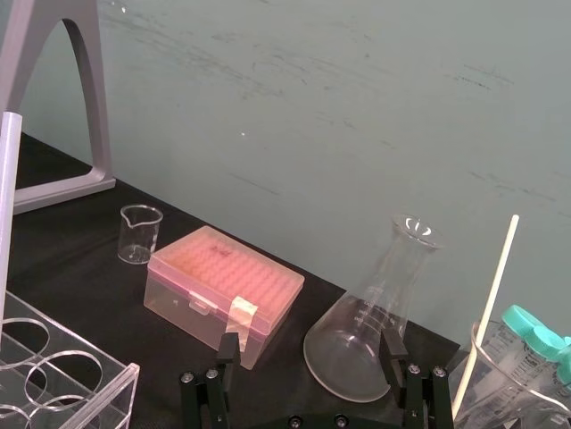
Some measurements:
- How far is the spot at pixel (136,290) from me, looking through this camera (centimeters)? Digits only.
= 32.0
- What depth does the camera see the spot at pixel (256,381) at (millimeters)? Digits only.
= 278
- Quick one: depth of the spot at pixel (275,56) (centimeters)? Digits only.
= 62.5
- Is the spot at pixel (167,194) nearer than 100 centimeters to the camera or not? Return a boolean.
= True
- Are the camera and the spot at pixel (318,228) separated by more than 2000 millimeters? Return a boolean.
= False
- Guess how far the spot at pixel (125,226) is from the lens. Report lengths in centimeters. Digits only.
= 33.1
